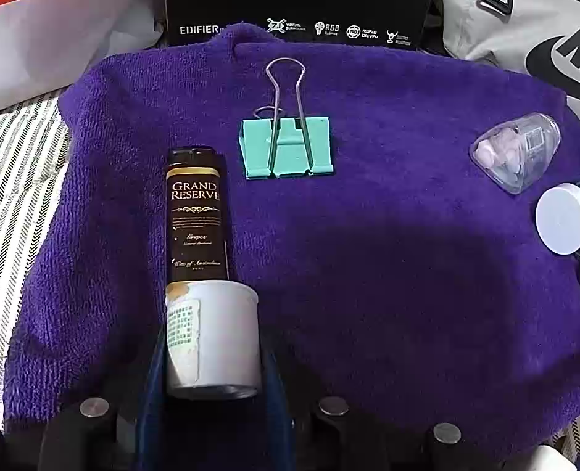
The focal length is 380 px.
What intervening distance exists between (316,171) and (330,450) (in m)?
0.126

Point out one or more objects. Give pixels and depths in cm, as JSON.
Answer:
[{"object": "black tube", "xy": [195, 230], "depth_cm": 13.7}]

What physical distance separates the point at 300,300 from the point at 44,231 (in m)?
0.115

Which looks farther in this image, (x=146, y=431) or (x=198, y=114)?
(x=198, y=114)

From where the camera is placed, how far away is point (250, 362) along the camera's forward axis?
10.1 centimetres

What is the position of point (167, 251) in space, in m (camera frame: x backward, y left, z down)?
(-0.132, 0.044, 0.006)

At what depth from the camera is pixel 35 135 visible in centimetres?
17.8

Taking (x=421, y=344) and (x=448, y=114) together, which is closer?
(x=421, y=344)

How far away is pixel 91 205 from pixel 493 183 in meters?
0.204

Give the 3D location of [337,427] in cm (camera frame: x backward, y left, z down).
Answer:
(-7.0, -1.1, 3.9)

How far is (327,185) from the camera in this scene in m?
0.172

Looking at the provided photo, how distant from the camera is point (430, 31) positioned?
1.026 feet

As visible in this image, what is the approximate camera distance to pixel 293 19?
0.814 feet

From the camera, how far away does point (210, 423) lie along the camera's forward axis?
106mm

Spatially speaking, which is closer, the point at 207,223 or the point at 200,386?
the point at 200,386

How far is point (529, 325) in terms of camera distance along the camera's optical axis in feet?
0.476

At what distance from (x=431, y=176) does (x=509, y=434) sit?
0.129 m

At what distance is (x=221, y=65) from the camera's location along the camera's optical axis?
17.8cm
